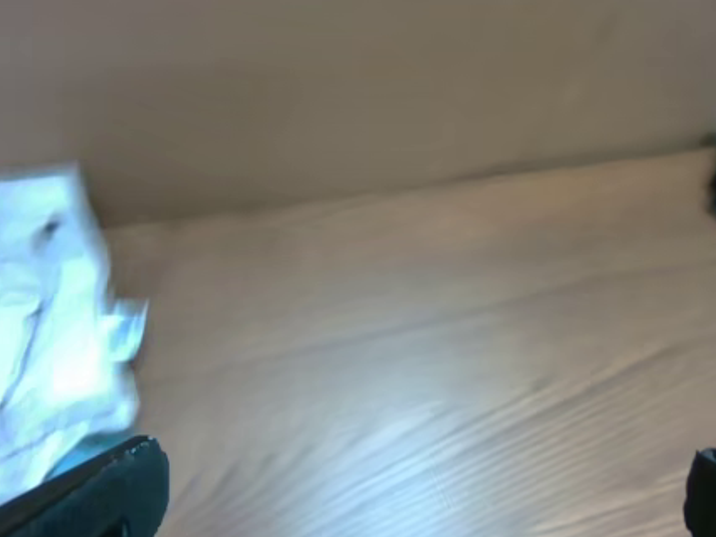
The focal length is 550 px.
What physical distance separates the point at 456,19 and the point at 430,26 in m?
0.022

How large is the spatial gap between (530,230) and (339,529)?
1.231ft

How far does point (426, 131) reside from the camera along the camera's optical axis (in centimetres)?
54.3

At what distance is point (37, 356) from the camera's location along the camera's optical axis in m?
0.400

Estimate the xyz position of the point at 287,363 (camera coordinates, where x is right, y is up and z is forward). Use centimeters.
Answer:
(-6.2, -8.7, 51.0)

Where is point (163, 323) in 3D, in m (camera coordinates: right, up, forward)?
(-0.174, -0.050, 0.520)

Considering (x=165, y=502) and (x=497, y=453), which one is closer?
(x=165, y=502)

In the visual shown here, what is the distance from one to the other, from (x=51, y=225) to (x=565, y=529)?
1.598 ft

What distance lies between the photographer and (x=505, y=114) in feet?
1.804

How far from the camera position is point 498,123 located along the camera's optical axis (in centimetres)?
55.9

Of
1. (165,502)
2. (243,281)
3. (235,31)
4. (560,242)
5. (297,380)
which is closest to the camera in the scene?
(165,502)

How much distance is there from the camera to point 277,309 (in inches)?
21.12

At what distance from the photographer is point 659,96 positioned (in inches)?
23.29

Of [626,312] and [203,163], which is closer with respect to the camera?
[203,163]

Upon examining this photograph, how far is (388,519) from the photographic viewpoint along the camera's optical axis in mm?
450

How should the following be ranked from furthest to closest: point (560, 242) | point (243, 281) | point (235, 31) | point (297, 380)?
1. point (560, 242)
2. point (243, 281)
3. point (297, 380)
4. point (235, 31)

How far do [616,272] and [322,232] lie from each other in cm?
33.7

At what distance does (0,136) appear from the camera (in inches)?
16.81

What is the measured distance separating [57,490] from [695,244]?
722 mm

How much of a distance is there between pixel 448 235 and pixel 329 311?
6.32 inches

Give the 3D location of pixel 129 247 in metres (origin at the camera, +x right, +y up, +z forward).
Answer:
(-0.216, 0.020, 0.555)

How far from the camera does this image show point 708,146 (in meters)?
0.720
